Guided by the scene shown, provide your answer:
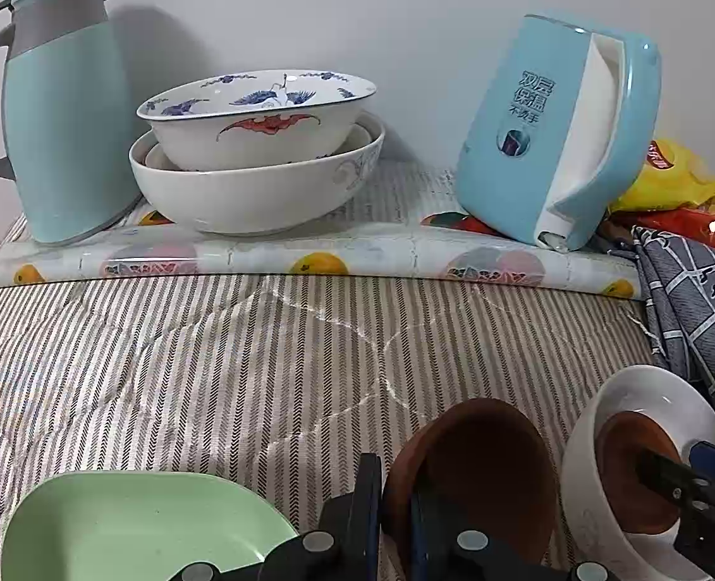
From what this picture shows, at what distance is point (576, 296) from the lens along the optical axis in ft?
0.944

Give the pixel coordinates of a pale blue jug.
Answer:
(62, 117)

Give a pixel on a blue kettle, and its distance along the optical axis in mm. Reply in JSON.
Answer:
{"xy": [555, 129], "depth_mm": 247}

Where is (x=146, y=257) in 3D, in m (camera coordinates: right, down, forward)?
(-0.148, -0.029, 0.246)

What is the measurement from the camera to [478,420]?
0.117m

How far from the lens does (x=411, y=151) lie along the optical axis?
408mm

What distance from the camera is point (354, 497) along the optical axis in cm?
8.6

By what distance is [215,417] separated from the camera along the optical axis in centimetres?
19.0

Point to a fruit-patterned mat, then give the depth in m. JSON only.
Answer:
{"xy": [270, 255], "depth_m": 0.253}

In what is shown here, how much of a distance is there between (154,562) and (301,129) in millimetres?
242

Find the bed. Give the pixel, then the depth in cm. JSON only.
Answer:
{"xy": [176, 357], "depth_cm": 21.4}

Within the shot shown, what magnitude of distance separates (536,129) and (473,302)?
0.145m

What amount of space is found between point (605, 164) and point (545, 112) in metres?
0.072

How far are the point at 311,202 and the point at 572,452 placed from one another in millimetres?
206

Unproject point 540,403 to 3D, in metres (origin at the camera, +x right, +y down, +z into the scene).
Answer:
(0.113, 0.066, 0.213)

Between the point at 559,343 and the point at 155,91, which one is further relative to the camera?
the point at 155,91

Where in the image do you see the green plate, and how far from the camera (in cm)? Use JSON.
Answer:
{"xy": [132, 552], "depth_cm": 11.9}

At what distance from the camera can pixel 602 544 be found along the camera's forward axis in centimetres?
11.0

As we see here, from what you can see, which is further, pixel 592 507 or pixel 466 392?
pixel 466 392

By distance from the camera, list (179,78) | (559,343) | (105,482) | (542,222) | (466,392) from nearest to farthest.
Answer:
(105,482) → (466,392) → (559,343) → (542,222) → (179,78)

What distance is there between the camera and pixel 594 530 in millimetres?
115

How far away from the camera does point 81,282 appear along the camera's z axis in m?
0.253
